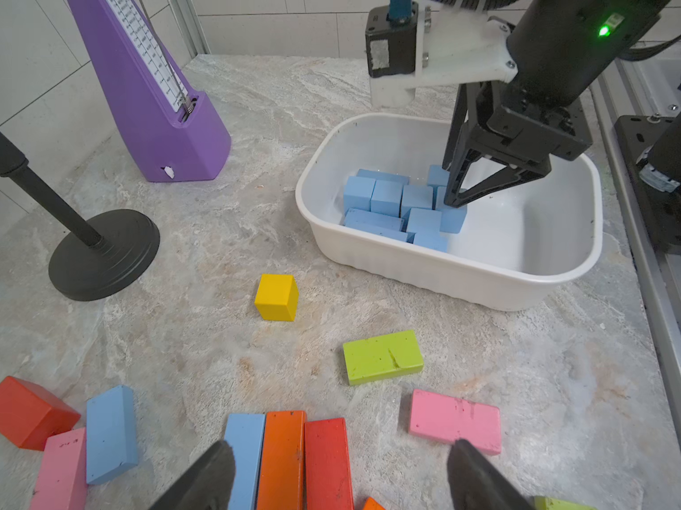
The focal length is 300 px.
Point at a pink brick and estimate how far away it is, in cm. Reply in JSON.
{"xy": [59, 481], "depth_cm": 20.8}
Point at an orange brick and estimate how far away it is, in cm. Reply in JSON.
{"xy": [280, 462], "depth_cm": 20.2}
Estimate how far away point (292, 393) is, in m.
0.239
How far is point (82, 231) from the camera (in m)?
0.301
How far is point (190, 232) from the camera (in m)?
0.343
